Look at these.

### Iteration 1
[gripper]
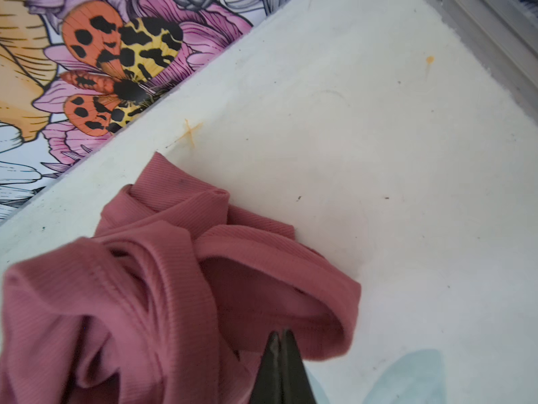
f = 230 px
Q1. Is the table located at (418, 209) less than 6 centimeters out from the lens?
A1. No

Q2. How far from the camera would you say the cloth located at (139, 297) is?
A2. 9 centimeters

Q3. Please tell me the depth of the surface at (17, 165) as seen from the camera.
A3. 27 centimeters

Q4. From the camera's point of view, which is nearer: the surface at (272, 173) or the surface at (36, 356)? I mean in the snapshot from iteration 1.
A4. The surface at (36, 356)


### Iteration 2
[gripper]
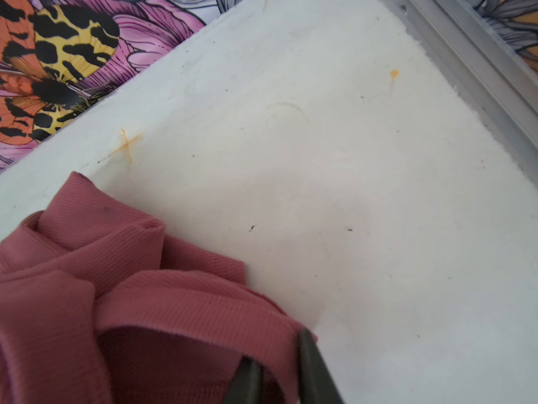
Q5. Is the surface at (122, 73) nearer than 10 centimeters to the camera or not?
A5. No

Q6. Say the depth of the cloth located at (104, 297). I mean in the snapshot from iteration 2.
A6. 9 centimeters

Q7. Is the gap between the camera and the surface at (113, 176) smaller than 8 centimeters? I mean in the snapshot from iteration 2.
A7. No

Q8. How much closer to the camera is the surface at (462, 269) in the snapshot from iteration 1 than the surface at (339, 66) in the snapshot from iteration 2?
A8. 3 centimeters

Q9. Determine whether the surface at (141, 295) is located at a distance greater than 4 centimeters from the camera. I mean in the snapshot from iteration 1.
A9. Yes

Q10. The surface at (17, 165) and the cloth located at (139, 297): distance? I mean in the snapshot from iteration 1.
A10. 31 centimeters

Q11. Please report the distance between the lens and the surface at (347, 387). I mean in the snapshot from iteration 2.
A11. 10 centimeters

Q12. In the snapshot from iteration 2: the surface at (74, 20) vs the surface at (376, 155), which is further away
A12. The surface at (74, 20)

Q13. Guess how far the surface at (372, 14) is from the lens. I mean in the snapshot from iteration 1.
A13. 17 centimeters

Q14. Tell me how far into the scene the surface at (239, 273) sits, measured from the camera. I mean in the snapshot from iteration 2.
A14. 13 centimeters

